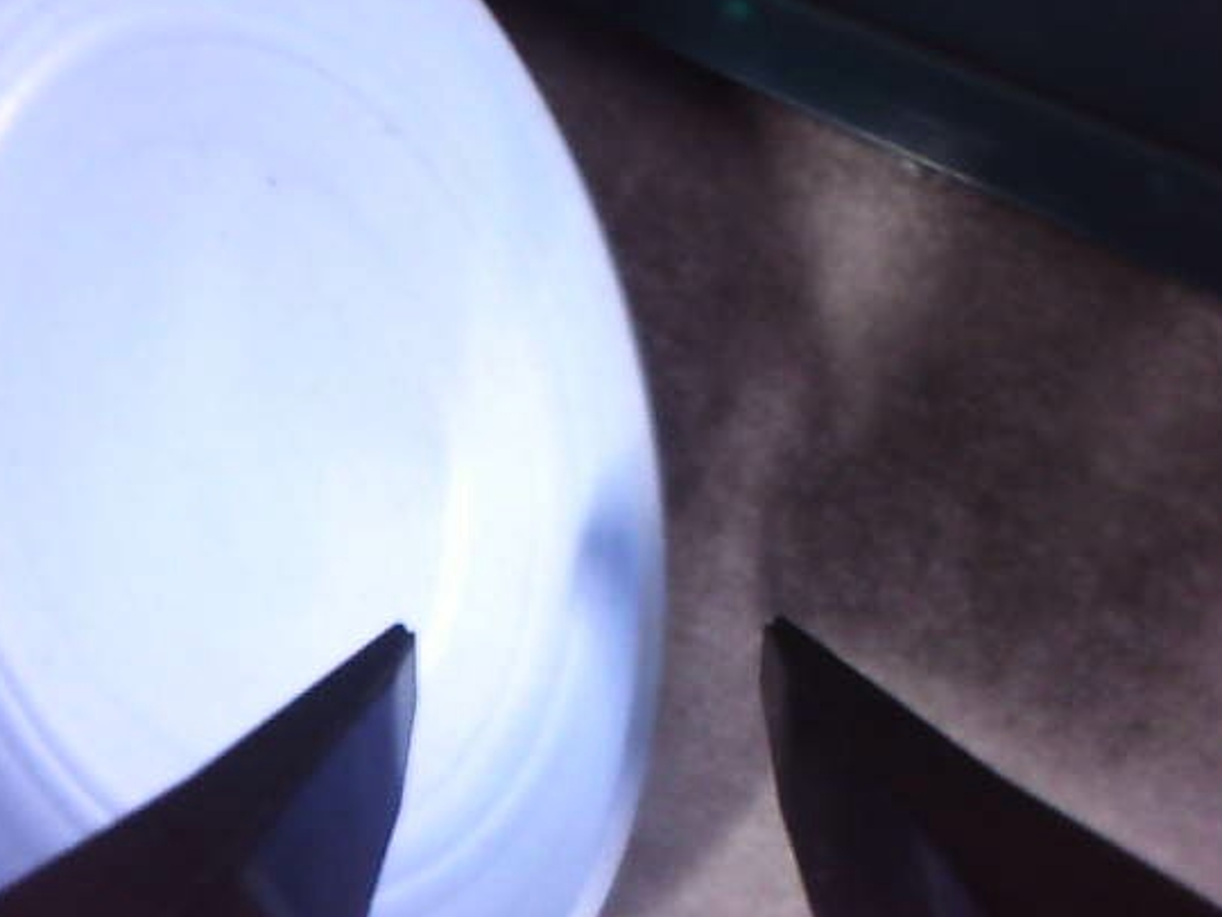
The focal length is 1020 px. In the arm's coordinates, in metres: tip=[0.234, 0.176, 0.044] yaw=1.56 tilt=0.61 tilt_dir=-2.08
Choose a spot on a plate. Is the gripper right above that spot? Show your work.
Plate: pixel (241, 356)
Going straight down, the gripper lands at: (634, 630)
Error right in the picture: about -0.069 m
Error up in the picture: about 0.033 m
Picture right, in the arm's axes = (cos(yaw), sin(yaw)) = (cos(1.56), sin(1.56)) = (0.011, 1.000)
Picture up, in the arm's axes = (-sin(yaw), cos(yaw)) = (-1.000, 0.011)
Move = error right * picture right + error up * picture up = -0.069 * (0.011, 1.000) + 0.033 * (-1.000, 0.011) = (-0.034, -0.069) m
Goal = tip + move = (0.234, 0.176) + (-0.034, -0.069) = (0.200, 0.107) m
Length of the move = sqrt((-0.034)^2 + (-0.069)^2) = 0.077 m
Lined up (within 0.02 m)? 0.077 >= 0.02, so no
